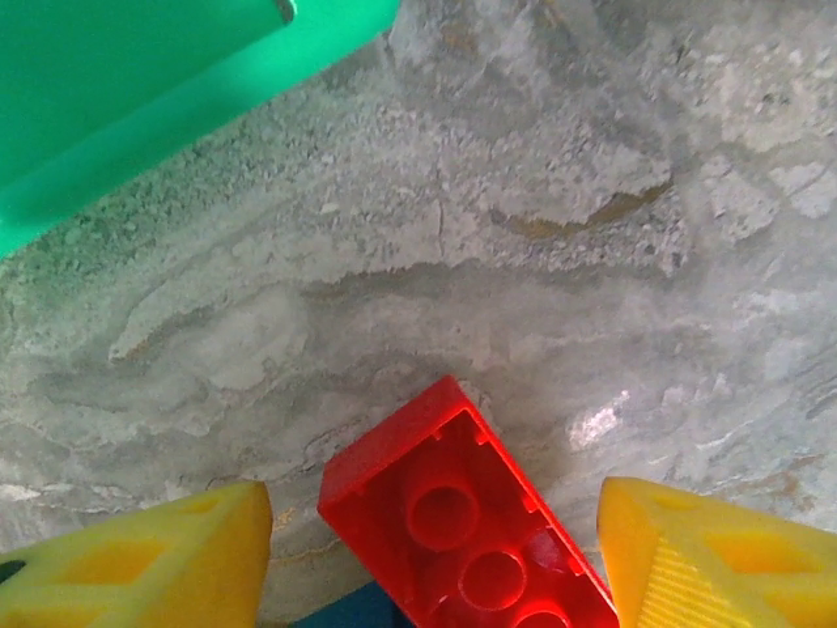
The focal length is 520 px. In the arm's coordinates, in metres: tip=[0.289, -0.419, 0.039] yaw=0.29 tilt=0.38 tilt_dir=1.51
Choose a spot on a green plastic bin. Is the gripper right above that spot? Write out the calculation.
Green plastic bin: at (111, 84)
Where the gripper would land: (432, 507)
Gap right in the picture: about -0.041 m
Gap up in the picture: about 0.065 m
Picture right, in the arm's axes = (cos(yaw), sin(yaw)) = (cos(0.29), sin(0.29)) = (0.958, 0.286)
Picture up, in the arm's axes = (-sin(yaw), cos(yaw)) = (-0.286, 0.958)
Move = gap right * picture right + gap up * picture up = -0.041 * (0.958, 0.286) + 0.065 * (-0.286, 0.958) = (-0.058, 0.051) m
New position = tip + move = (0.289, -0.419) + (-0.058, 0.051) = (0.231, -0.368) m
Length of the move = sqrt((-0.058)^2 + 0.051^2) = 0.077 m
Lined up (within 0.02 m)? 0.077 >= 0.02, so no
